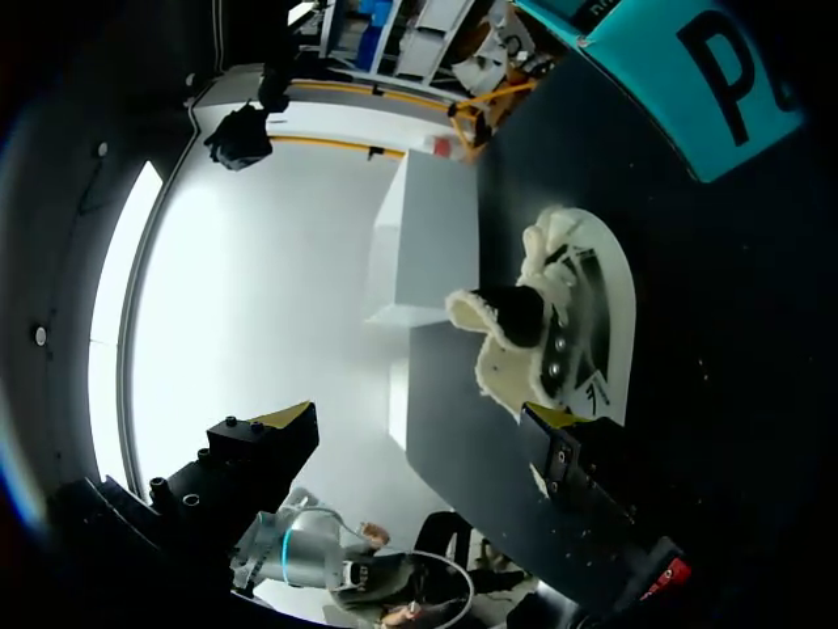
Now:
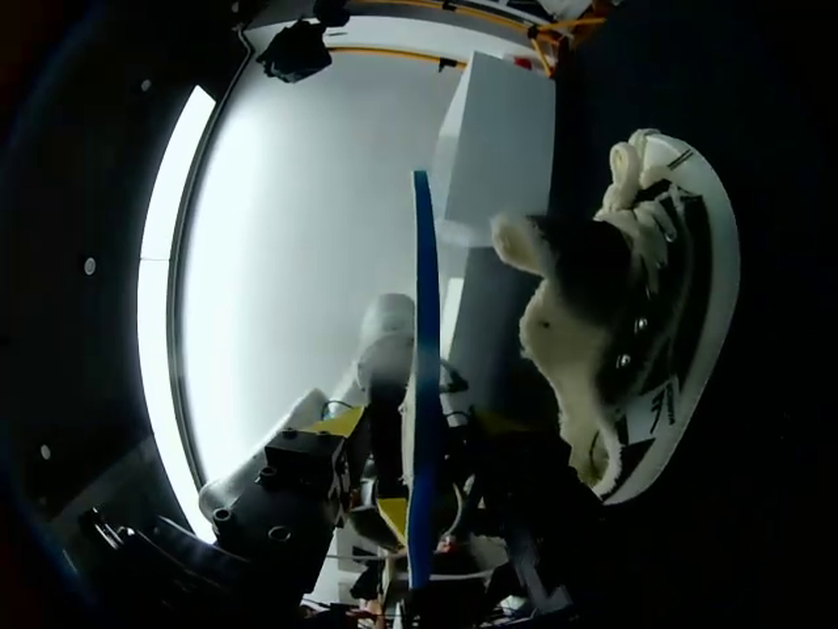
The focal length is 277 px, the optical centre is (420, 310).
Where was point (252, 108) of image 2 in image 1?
[198, 190]
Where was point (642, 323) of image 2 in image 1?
[561, 343]
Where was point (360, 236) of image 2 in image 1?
[302, 327]
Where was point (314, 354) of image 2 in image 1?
hidden
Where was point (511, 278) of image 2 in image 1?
[454, 348]
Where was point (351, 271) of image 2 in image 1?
[295, 362]
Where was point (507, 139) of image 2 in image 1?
[441, 228]
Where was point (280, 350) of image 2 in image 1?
hidden
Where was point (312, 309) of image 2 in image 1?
[260, 401]
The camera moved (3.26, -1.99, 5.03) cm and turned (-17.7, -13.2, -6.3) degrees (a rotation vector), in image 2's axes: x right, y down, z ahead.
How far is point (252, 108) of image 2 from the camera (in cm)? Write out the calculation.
Same point in image 1: (198, 190)
Lens distortion: too large to triangulate
Estimated depth ≈ 130.7 cm
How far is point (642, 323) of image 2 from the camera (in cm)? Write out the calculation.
Same point in image 1: (561, 343)
Lens distortion: too large to triangulate
Estimated depth ≈ 9.2 cm
